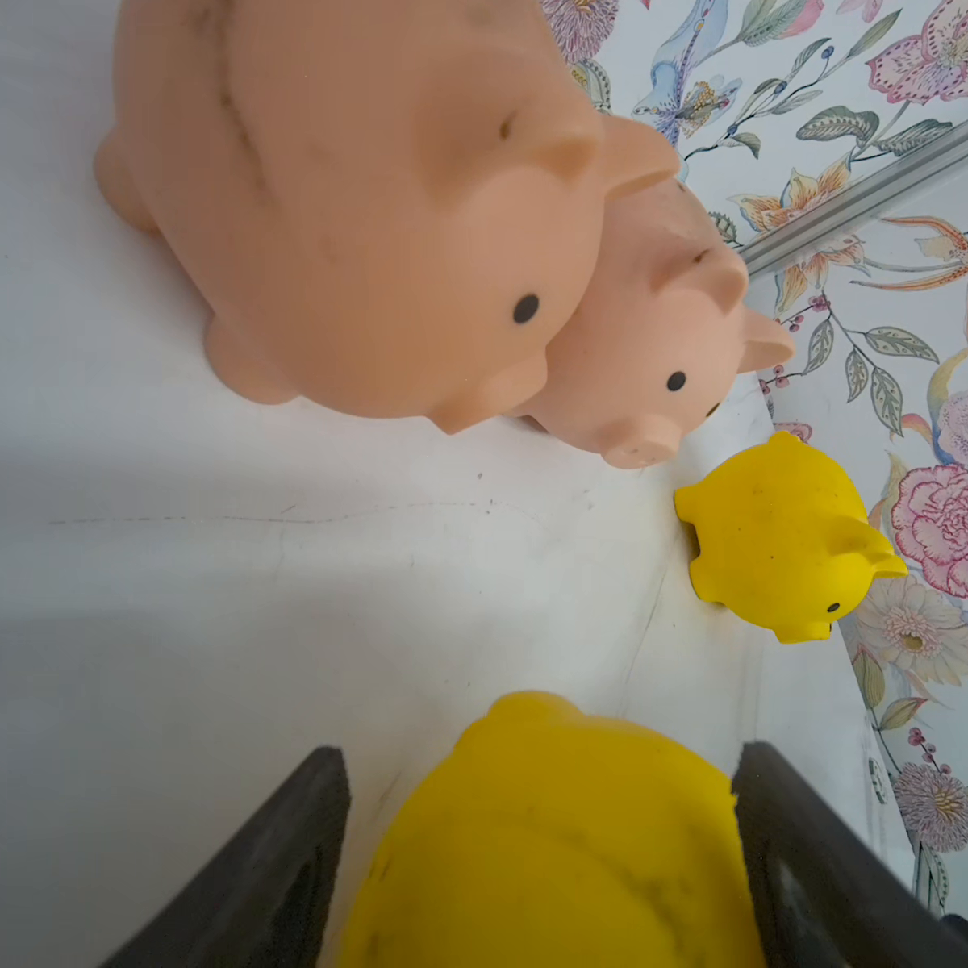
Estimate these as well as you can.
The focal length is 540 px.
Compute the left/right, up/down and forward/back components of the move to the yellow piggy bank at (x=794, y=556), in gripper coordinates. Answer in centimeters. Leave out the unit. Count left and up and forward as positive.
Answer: -14.1, -8.8, 18.8
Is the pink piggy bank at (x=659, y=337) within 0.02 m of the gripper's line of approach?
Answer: no
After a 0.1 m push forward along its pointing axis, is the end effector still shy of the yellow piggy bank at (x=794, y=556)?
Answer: yes
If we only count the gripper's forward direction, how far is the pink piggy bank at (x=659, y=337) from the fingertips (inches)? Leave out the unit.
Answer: 4.9
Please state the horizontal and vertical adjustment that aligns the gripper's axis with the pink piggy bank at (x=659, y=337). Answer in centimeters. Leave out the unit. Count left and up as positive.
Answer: -4.0, 4.2
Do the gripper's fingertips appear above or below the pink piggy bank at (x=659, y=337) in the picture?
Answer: below
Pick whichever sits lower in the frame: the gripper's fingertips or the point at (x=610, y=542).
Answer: the gripper's fingertips
